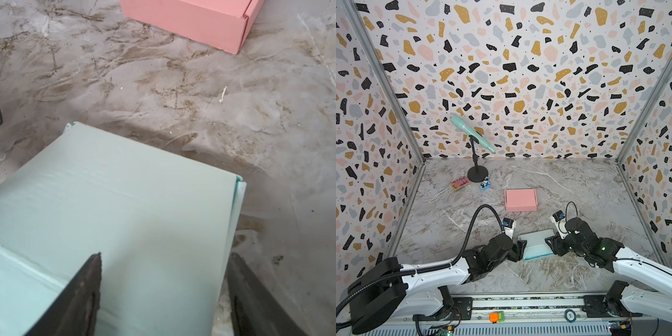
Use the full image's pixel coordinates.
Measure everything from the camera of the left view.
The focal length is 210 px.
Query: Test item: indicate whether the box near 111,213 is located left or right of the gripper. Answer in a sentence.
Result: The side of the gripper that the box near 111,213 is on is the left.
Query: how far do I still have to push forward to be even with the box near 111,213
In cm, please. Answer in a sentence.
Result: Depth-wise, along the approach, the box near 111,213 lies in front of the fingers by 3 cm.
